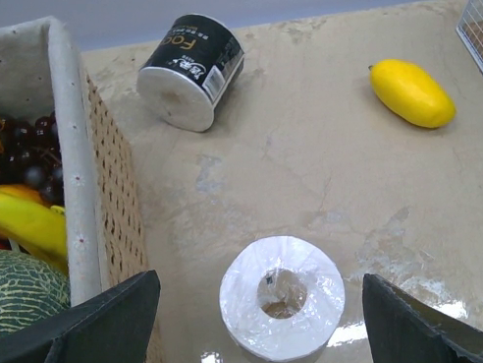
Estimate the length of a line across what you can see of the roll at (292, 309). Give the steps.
Real size ≈ 9.5 cm
Edge pixels: (226, 271), (331, 332)
Size in pixels = sqrt((331 - 226)^2 + (332 - 271)^2) = 121 px
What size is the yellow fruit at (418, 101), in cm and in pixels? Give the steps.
Real size ≈ 11.5 cm
Edge pixels: (379, 62), (442, 125)
Size in pixels = sqrt((442 - 379)^2 + (125 - 62)^2) = 89 px
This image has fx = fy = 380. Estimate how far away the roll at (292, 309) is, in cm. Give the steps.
Distance = focal length * real size / size in pixels = 380 * 9.5 / 121 = 29.8 cm
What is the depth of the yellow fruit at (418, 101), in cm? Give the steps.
Distance = focal length * real size / size in pixels = 380 * 11.5 / 89 = 49.1 cm
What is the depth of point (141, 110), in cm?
52.3
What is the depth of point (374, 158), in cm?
48.2
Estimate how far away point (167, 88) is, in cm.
44.1
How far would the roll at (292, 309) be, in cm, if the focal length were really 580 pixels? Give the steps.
Distance = focal length * real size / size in pixels = 580 * 9.5 / 121 = 45.5 cm
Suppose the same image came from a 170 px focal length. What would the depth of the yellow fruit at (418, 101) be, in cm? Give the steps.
Distance = focal length * real size / size in pixels = 170 * 11.5 / 89 = 22.0 cm
